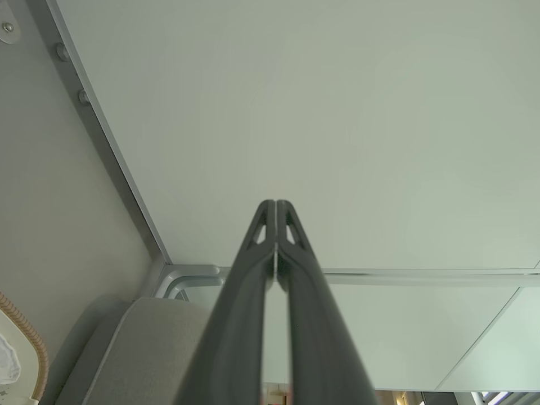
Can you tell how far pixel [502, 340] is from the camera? 1061 millimeters
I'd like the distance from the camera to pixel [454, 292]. 895 millimeters
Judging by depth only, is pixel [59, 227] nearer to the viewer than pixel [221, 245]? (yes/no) yes
